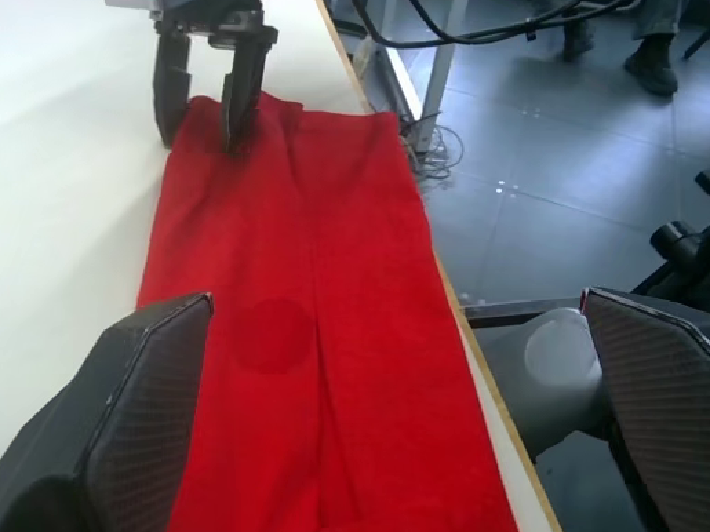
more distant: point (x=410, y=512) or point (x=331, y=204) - Point (x=331, y=204).
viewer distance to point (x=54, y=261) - 28 centimeters.
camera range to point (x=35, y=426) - 6 centimeters.
